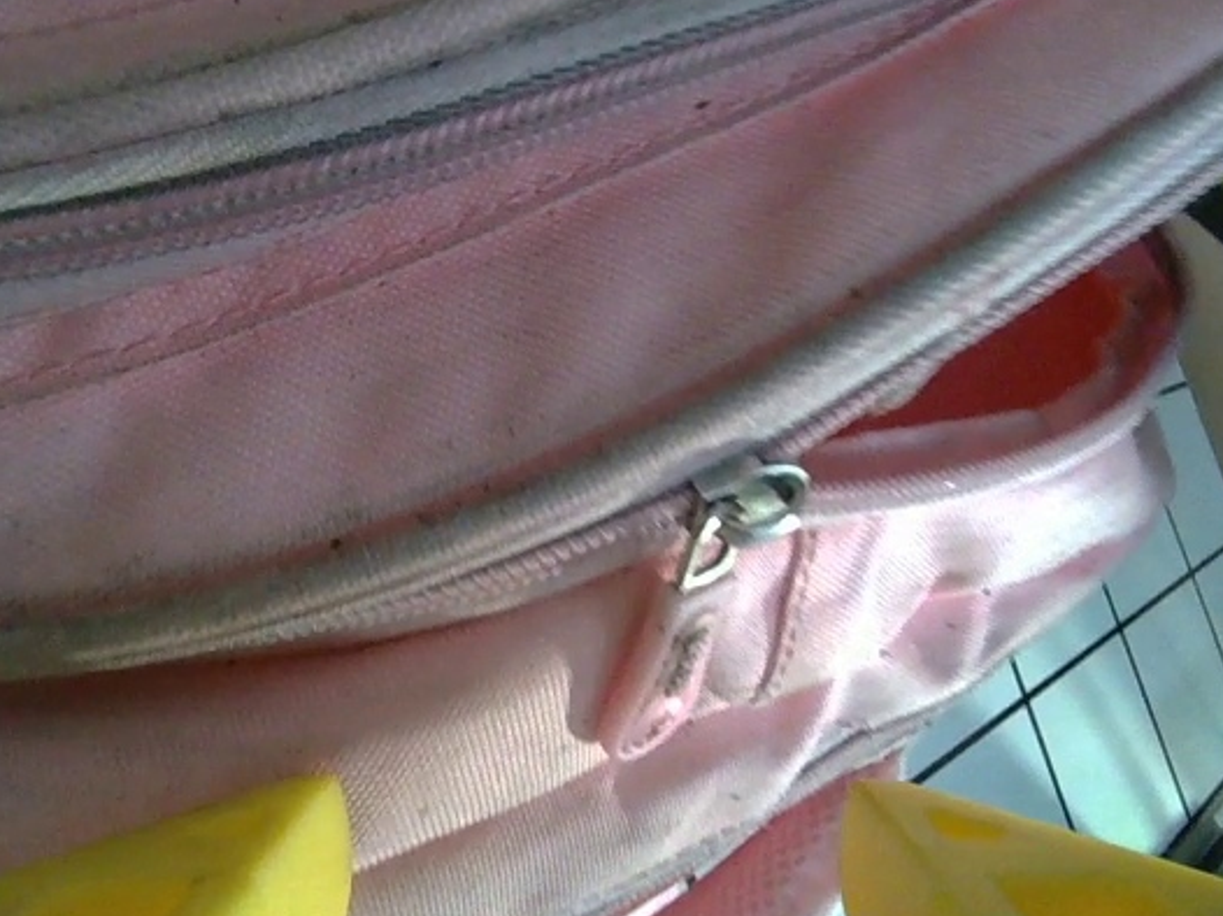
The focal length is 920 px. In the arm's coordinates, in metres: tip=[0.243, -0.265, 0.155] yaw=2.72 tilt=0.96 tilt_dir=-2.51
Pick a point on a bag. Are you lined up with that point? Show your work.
Bag: pixel (526, 389)
Going straight down, the gripper lands at: (522, 821)
Error right in the picture: about -0.017 m
Error up in the picture: about 0.038 m
Picture right, in the arm's axes = (cos(yaw), sin(yaw)) = (cos(2.72), sin(2.72)) = (-0.912, 0.409)
Picture up, in the arm's axes = (-sin(yaw), cos(yaw)) = (-0.409, -0.912)
Move = error right * picture right + error up * picture up = -0.017 * (-0.912, 0.409) + 0.038 * (-0.409, -0.912) = (0.000, -0.042) m
Target = tip + move = (0.243, -0.265) + (0.000, -0.042) = (0.243, -0.307) m
Distance to move = sqrt(0.000^2 + (-0.042)^2) = 0.042 m
Lined up (within 0.02 m)? 0.042 >= 0.02, so no
